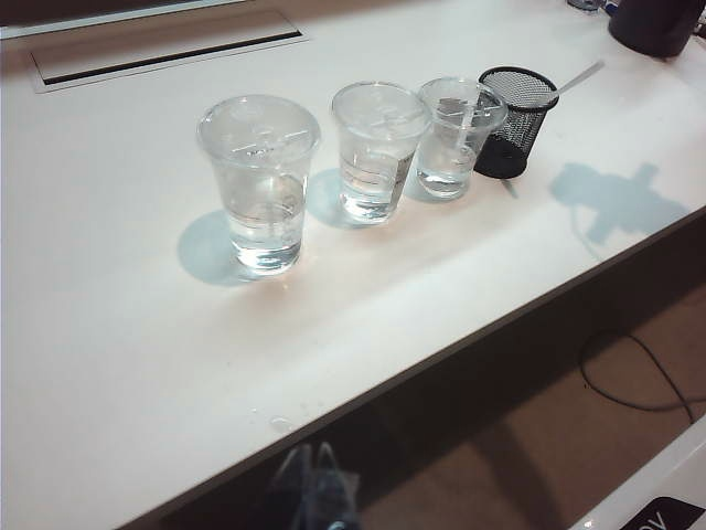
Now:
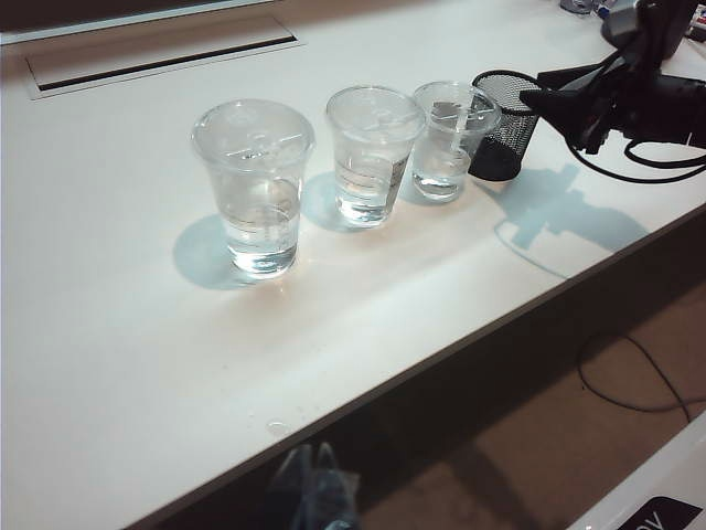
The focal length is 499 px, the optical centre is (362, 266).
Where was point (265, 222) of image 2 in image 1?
[269, 218]
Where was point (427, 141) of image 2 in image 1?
[433, 138]
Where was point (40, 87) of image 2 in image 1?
[45, 81]
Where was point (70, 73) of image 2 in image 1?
[75, 67]
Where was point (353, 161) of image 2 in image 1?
[359, 158]
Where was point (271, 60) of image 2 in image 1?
[277, 55]
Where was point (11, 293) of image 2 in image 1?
[16, 287]
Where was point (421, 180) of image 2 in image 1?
[426, 177]
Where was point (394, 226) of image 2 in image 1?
[398, 223]
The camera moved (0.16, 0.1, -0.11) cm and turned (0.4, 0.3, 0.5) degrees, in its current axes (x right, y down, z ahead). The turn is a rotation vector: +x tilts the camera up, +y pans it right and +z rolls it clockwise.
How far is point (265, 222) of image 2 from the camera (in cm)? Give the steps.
Match in image 1: (269, 218)
Lens distortion: small
Without the rotation = (269, 218) rotated by (-0.4, -0.3, -0.5) degrees = (266, 222)
Disparity in x = 266 - 265 = 1 px, too small to triangulate
Depth ≈ 42.7 cm
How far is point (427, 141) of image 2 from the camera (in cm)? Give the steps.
Match in image 1: (433, 138)
Lens distortion: small
Without the rotation = (433, 138) rotated by (-0.4, -0.3, -0.5) degrees = (429, 141)
Disparity in x = 429 - 427 = 2 px, too small to triangulate
Depth ≈ 53.3 cm
